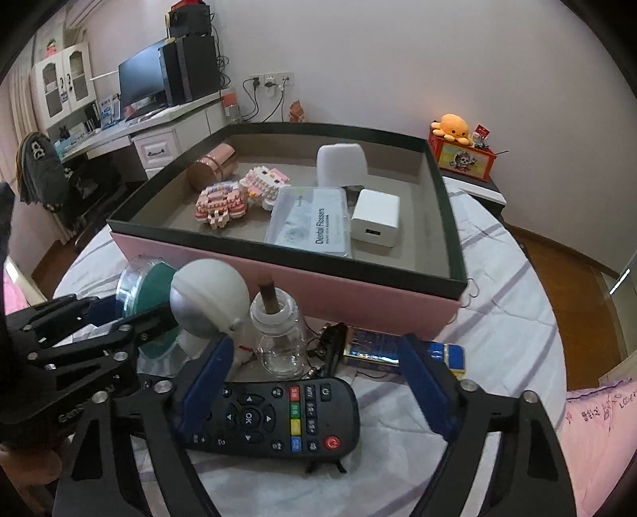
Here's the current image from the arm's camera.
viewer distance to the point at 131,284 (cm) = 11.9
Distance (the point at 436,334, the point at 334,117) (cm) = 132.1
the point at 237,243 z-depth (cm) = 13.3
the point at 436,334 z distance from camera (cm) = 14.3
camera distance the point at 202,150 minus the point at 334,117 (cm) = -86.7
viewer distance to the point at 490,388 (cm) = 12.1
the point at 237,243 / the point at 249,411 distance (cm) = 9.2
